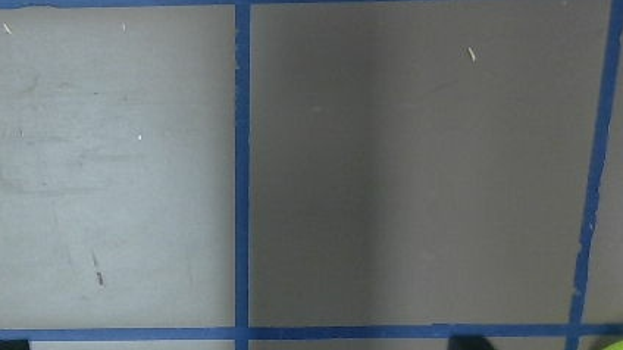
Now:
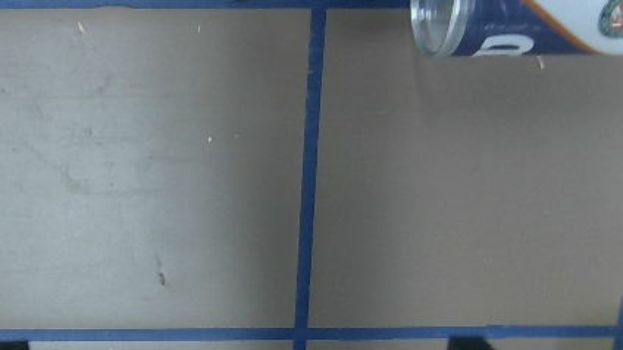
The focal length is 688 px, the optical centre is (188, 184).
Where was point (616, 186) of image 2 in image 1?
[559, 179]
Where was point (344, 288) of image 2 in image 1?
[283, 287]
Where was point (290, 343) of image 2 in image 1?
[231, 342]
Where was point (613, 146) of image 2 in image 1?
[554, 138]
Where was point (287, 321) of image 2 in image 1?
[227, 320]
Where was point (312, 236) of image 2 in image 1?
[248, 233]
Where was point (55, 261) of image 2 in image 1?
out of view
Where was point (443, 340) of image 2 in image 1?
[387, 339]
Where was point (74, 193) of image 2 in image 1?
[7, 193]
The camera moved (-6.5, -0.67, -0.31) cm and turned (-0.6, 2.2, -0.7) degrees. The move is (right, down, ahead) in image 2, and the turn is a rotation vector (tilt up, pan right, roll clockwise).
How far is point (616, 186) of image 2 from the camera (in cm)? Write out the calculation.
Same point in image 1: (559, 179)
Lens distortion: small
With the camera's turn undone = (559, 179) rotated by (0.6, -2.2, 0.7) degrees = (526, 176)
Disparity in x = 526 − 616 = -90 px
Pixels from centre = 526 − 188 = 338 px
Depth = (focal length × move right − pixels from centre × move ahead) ÷ disparity = (688 × (-6.5) − 338 × (-0.31)) ÷ (-90) = (-4472 − (-104.78)) ÷ (-90) = -4367.22 ÷ (-90) = 48.5 cm
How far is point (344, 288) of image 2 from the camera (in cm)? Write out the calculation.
Same point in image 1: (283, 287)
Lens distortion: small
With the camera's turn undone = (283, 287) rotated by (0.6, -2.2, 0.7) degrees = (255, 280)
Disparity in x = 255 − 344 = -89 px
Pixels from centre = 255 − 188 = 67 px
Depth = (focal length × move right − pixels from centre × move ahead) ÷ disparity = (688 × (-6.5) − 67 × (-0.31)) ÷ (-89) = (-4472 − (-20.77)) ÷ (-89) = -4451.23 ÷ (-89) = 50.0 cm
